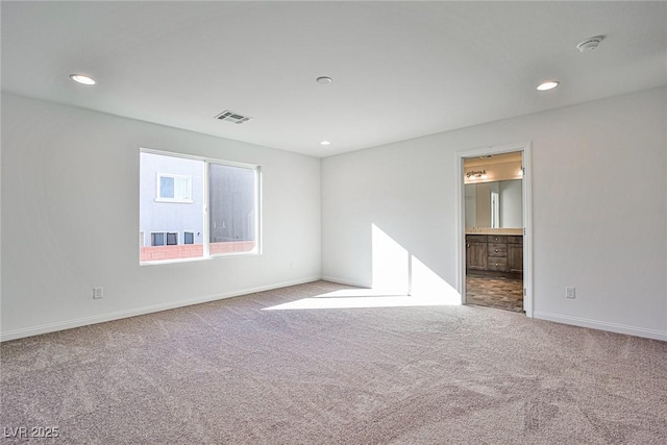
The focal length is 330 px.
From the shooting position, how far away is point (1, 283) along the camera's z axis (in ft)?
10.7

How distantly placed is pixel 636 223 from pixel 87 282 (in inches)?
237

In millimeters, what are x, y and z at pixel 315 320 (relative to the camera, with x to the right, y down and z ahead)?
(-218, 1174, 3922)

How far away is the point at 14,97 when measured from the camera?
333cm

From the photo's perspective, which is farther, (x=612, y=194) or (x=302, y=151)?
(x=302, y=151)

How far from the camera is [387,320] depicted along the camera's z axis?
154 inches

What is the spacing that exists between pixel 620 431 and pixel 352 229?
179 inches

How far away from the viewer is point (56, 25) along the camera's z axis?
2.17 m

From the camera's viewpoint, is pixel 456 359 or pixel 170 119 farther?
pixel 170 119

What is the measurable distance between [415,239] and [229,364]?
3.38m

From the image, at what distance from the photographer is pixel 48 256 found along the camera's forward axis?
354 cm

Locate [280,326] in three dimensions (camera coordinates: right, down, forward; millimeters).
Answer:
(-597, 1182, 3713)

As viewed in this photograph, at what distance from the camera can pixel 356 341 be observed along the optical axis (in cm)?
324

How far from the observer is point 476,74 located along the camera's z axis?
2938 millimetres

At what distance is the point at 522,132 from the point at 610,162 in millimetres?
967

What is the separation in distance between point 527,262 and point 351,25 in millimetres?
3461

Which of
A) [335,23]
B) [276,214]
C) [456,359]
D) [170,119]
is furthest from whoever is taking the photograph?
[276,214]

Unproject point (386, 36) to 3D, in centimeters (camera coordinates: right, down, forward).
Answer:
(38, -132, 234)

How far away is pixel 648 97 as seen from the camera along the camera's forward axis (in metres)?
3.30

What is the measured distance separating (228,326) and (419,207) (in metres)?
3.22

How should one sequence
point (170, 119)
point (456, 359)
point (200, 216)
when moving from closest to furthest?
1. point (456, 359)
2. point (170, 119)
3. point (200, 216)

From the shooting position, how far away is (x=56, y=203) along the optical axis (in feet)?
11.8

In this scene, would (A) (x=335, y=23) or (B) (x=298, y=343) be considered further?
(B) (x=298, y=343)
